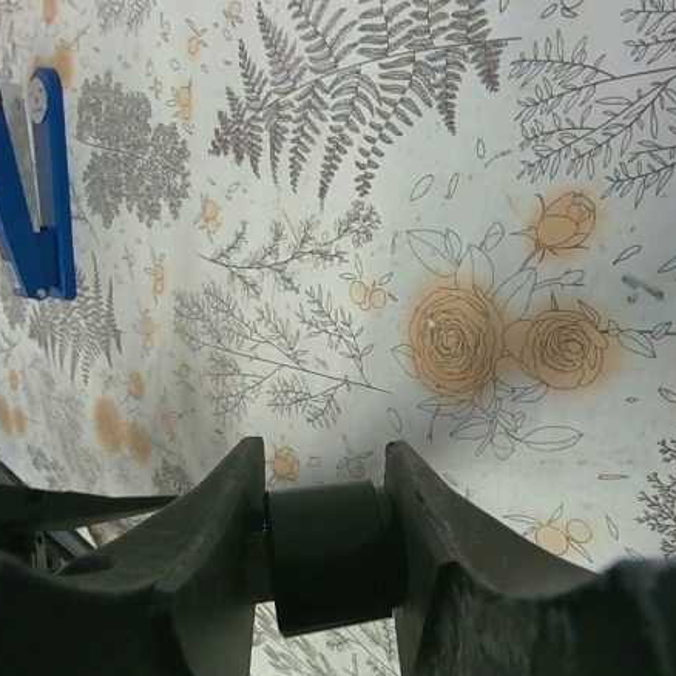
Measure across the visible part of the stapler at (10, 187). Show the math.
Actual size ≈ 12.3 cm
Opposite edges: (4, 98), (18, 294)
Apparent size = √((18 − 4)² + (294 − 98)²) = 196 px
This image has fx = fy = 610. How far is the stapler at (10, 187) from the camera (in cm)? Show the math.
Depth = focal length × actual size / apparent size = 610 × 12.3 / 196 = 38.3 cm
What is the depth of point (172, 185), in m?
0.327
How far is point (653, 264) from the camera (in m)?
0.172
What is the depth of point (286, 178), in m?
0.268
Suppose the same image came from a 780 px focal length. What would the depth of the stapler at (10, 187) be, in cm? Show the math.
Depth = focal length × actual size / apparent size = 780 × 12.3 / 196 = 48.9 cm
